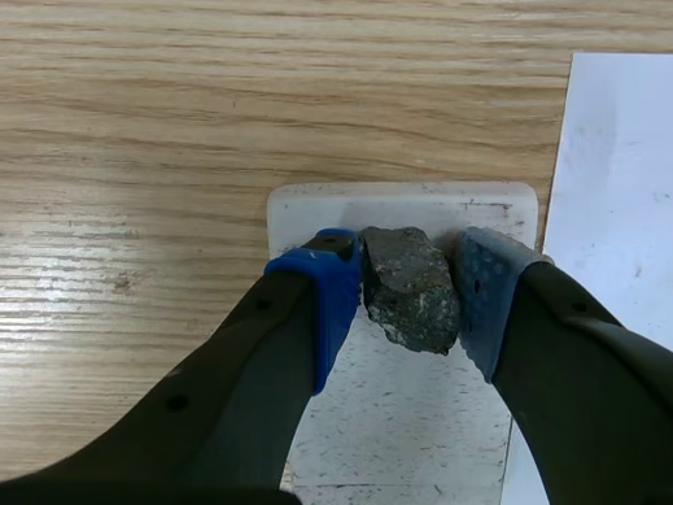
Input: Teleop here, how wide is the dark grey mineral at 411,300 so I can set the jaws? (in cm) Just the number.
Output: 2.2
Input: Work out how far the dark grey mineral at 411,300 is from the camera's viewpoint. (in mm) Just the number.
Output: 120
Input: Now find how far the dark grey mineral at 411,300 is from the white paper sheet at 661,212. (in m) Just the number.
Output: 0.067
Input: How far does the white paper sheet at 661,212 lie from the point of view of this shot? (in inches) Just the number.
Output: 4.9
